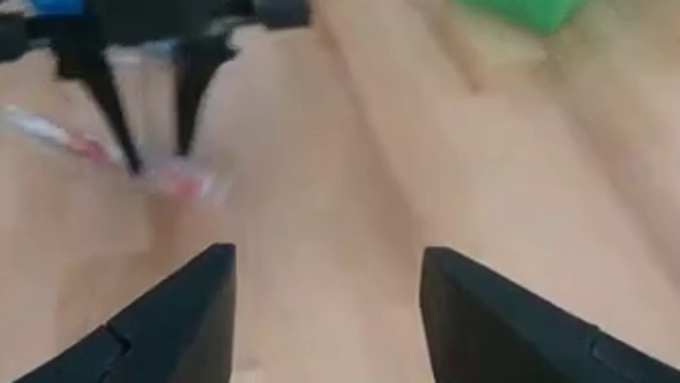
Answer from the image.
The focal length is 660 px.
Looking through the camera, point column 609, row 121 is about 41.3 cm away.
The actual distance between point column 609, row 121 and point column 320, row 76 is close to 18.1 cm.
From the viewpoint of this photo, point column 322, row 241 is 34.9 cm away.
